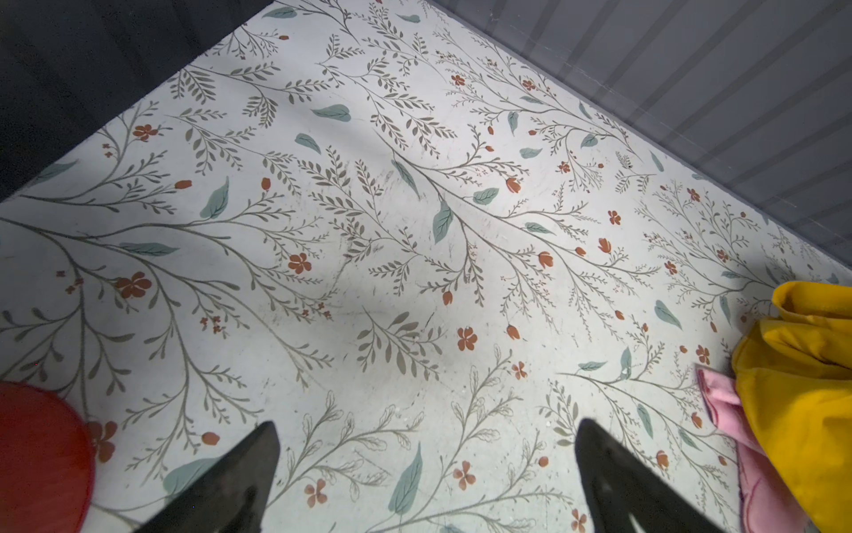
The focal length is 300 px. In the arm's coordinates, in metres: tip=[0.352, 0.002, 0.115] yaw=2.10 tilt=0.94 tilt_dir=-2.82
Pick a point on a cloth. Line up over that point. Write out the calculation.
Cloth: pixel (779, 387)
Going straight down, the gripper lands at: (379, 431)
Error right in the picture ≈ 0.295 m
Error up in the picture ≈ 0.022 m
Picture right, in the arm's axes = (cos(yaw), sin(yaw)) = (cos(2.10), sin(2.10)) = (-0.505, 0.863)
Picture up, in the arm's axes = (-sin(yaw), cos(yaw)) = (-0.863, -0.505)
Move = error right × picture right + error up × picture up = 0.295 × (-0.505, 0.863) + 0.022 × (-0.863, -0.505) = (-0.168, 0.243) m
New position = tip + move = (0.352, 0.002) + (-0.168, 0.243) = (0.184, 0.245) m
Length of the move = √((-0.168)² + 0.243²) = 0.295 m
Already lined up (within 0.02 m)? 0.295 ≥ 0.02, so no
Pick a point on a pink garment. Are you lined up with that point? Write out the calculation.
Pink garment: pixel (773, 513)
Going straight down, the gripper lands at: (379, 431)
Error right in the picture ≈ 0.304 m
Error up in the picture ≈ -0.059 m
Picture right, in the arm's axes = (cos(yaw), sin(yaw)) = (cos(2.10), sin(2.10)) = (-0.505, 0.863)
Picture up, in the arm's axes = (-sin(yaw), cos(yaw)) = (-0.863, -0.505)
Move = error right × picture right + error up × picture up = 0.304 × (-0.505, 0.863) + (-0.059) × (-0.863, -0.505) = (-0.103, 0.292) m
New position = tip + move = (0.352, 0.002) + (-0.103, 0.292) = (0.249, 0.294) m
Length of the move = √((-0.103)² + 0.292²) = 0.310 m
Lined up (within 0.02 m)? 0.310 ≥ 0.02, so no
